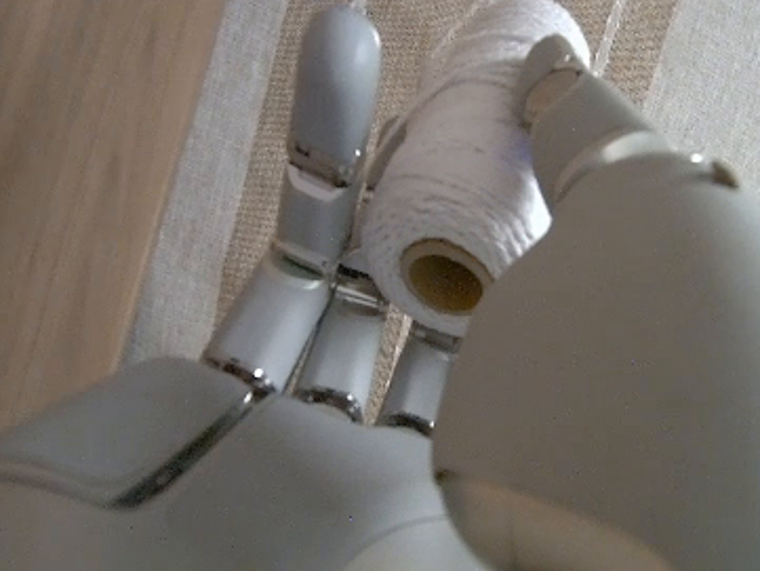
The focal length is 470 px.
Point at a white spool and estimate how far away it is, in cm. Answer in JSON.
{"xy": [457, 213], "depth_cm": 10.1}
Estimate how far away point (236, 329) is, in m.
0.098
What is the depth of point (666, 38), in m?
0.416
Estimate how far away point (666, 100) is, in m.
0.420
